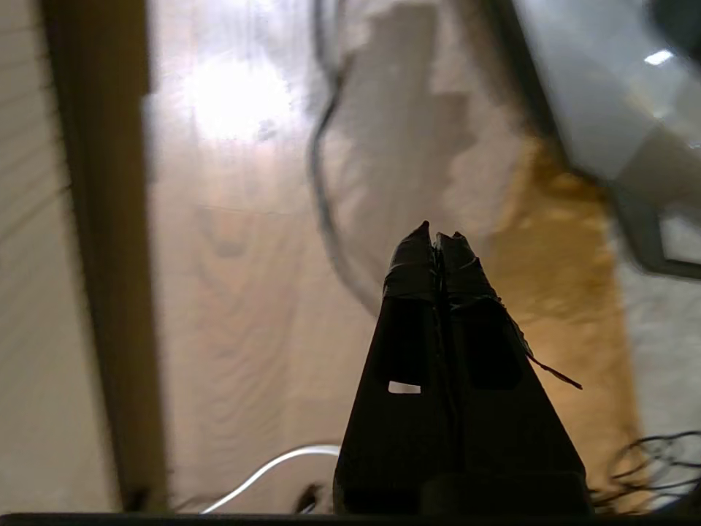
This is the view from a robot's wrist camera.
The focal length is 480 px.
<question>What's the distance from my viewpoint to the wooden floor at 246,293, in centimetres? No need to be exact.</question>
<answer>62 centimetres</answer>
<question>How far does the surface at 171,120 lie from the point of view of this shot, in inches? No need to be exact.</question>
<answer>20 inches</answer>
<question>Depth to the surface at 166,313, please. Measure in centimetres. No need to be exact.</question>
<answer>63 centimetres</answer>
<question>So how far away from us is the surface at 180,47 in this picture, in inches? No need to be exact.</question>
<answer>19 inches</answer>
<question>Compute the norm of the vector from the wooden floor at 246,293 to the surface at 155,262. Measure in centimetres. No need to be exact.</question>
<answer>11 centimetres</answer>
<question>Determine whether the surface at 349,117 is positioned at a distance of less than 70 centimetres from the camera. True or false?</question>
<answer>true</answer>
